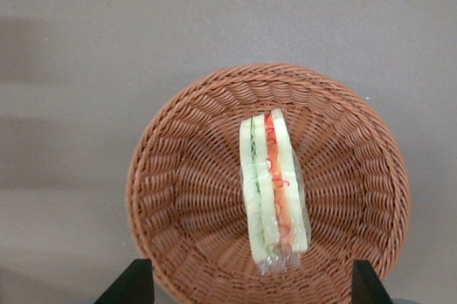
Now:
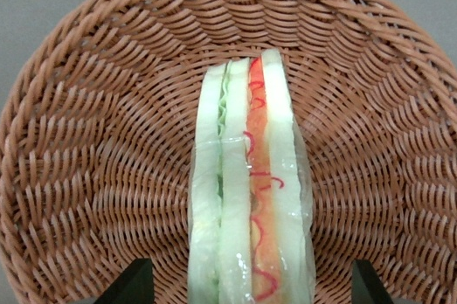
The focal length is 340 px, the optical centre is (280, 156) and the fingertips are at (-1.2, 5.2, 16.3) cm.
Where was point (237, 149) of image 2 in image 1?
[264, 168]
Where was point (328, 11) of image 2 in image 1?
[305, 88]
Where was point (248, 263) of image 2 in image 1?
[276, 221]
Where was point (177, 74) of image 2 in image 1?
[222, 124]
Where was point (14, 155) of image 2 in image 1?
[139, 180]
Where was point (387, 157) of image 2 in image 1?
[351, 162]
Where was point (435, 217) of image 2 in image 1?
[380, 194]
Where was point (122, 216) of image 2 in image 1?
[194, 211]
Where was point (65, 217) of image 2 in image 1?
[162, 214]
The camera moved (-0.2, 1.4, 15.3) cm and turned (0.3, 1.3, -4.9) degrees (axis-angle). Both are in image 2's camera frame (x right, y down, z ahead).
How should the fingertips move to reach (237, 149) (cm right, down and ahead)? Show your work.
In image 1: (264, 168)
Lens distortion: small
With the camera's turn undone = (264, 168) rotated by (-0.3, -1.3, 4.9) degrees = (255, 168)
Disparity in y = 168 − 149 = 19 px
Pixels from centre = 168 − 156 = 12 px
Depth = (focal length × move down − pixels from centre × move ahead) ÷ disparity = (340 × 1.4 − 12 × 15.3) ÷ 19 = (476 − 183.6) ÷ 19 = 292.4 ÷ 19 = 15.4 cm
Right of the camera = (x − centre x) × depth ÷ focal length = (237 − 280) × 15.4 ÷ 340 = -1.9 cm
Down from the camera = (y − centre y) × depth ÷ focal length = (149 − 156) × 15.4 ÷ 340 = -0.3 cm
From the fingertips = (right, down, depth) − fingertips = (-1.9, -0.3, 15.4) − (-1.2, 5.2, 16.3) = (-0.7, -5.5, -0.9) cm
Would the fingertips close on that exact spot? no
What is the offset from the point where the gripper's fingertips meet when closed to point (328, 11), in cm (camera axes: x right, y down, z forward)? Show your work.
In image 1: (305, 88)
Lens distortion: small
With the camera's turn undone = (305, 88) rotated by (-0.3, -1.3, 4.9) degrees = (303, 92)
Disparity in y = 92 − 11 = 81 px
Pixels from centre = 92 − 156 = -64 px
Depth = (focal length × move down − pixels from centre × move ahead) ÷ disparity = (340 × 1.4 − (-64) × 15.3) ÷ 81 = (476 − (-979.2)) ÷ 81 = 1455.2 ÷ 81 = 18.0 cm
Right of the camera = (x − centre x) × depth ÷ focal length = (328 − 280) × 18.0 ÷ 340 = 2.5 cm
Down from the camera = (y − centre y) × depth ÷ focal length = (11 − 156) × 18.0 ÷ 340 = -7.7 cm
From the fingertips = (right, down, depth) − fingertips = (2.5, -7.7, 18.0) − (-1.2, 5.2, 16.3) = (3.7, -12.9, 1.7) cm
Would the fingertips close on that exact spot? no
